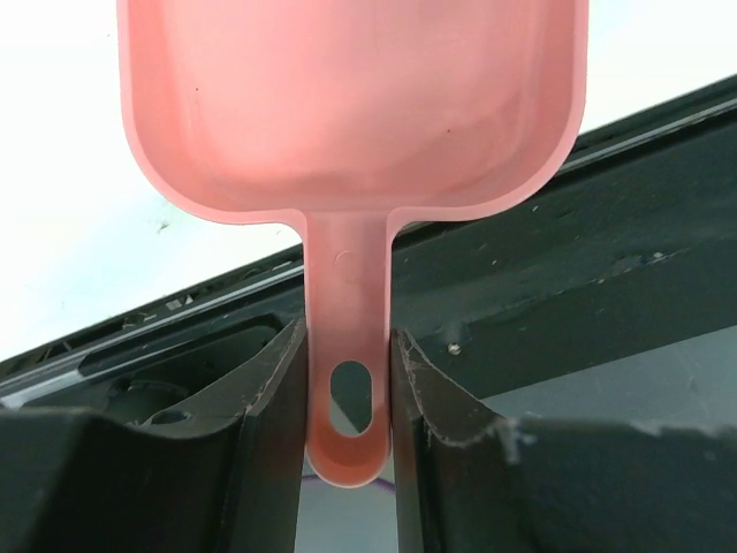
Q1. How far does point x=410, y=342 lie from the point of view of this shot (centimetres)?
A1. Estimated at 12.2 cm.

Q2. hey which is further back, point x=122, y=245 or point x=100, y=118
A2. Point x=122, y=245 lies farther out.

Q3. Depth to point x=412, y=59, please. (in centimetres)
A3. Estimated at 13.6 cm.

Q4. For point x=32, y=182 and point x=92, y=282, which is farther from the camera?
A4. That would be point x=92, y=282.

Q5. From where this photo was taken, how far away is point x=614, y=279 (centimetres)?
A5. Approximately 24.7 cm.

